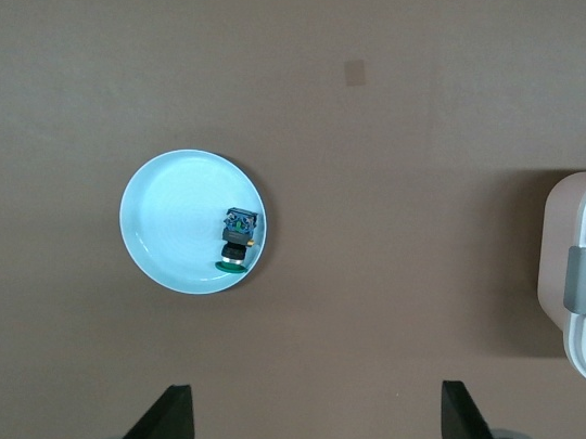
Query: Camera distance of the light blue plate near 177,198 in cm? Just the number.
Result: 53.8
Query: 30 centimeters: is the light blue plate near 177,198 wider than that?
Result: no
